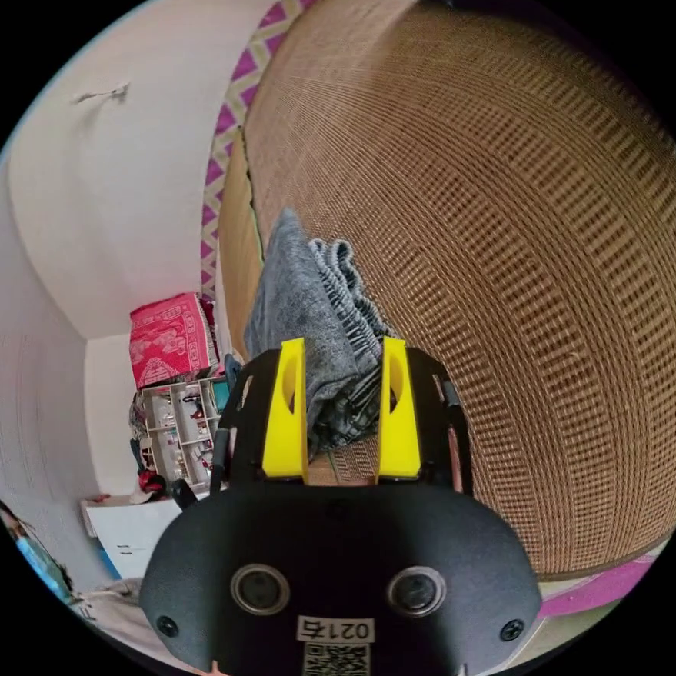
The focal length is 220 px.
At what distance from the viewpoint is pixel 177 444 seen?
75.06 inches

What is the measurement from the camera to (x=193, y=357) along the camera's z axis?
6.349 feet

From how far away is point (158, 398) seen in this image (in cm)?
193.6

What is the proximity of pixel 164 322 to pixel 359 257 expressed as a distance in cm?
251.7

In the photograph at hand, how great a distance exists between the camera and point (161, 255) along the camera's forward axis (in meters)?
1.474

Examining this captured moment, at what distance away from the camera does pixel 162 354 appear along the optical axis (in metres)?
1.821

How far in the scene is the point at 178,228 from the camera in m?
1.346

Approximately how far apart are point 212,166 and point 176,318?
1.550 meters

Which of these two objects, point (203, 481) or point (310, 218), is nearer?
point (310, 218)

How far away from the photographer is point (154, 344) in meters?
1.809

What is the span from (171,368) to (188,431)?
28.98 inches

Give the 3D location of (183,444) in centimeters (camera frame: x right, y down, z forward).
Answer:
(-168.7, 114.4, 186.0)

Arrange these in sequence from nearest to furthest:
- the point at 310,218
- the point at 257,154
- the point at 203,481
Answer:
the point at 310,218 < the point at 257,154 < the point at 203,481

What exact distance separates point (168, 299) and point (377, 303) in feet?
8.556

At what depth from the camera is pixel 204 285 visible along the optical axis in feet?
6.698

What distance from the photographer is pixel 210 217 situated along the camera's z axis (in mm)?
1394

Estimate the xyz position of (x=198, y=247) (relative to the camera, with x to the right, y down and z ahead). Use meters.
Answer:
(-1.233, -0.791, 1.601)

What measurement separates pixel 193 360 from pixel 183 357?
115 millimetres

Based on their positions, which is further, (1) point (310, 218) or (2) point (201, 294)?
(2) point (201, 294)

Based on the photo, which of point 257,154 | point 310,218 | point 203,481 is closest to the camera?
point 310,218

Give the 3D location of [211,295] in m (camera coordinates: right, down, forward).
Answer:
(-1.427, -0.476, 2.215)

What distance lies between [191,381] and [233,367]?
1689 millimetres
